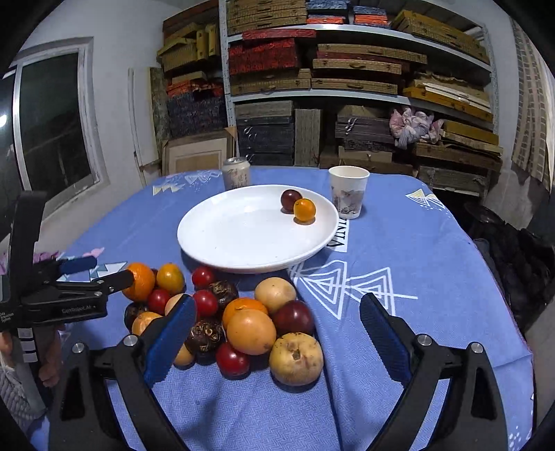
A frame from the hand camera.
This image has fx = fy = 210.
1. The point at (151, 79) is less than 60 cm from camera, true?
no
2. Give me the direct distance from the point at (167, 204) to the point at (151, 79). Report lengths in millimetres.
1474 mm
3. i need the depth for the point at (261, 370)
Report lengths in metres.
0.165 m
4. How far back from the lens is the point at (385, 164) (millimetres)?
1168 mm
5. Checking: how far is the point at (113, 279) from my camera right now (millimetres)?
153 mm
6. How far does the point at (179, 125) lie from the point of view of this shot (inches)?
56.1 in
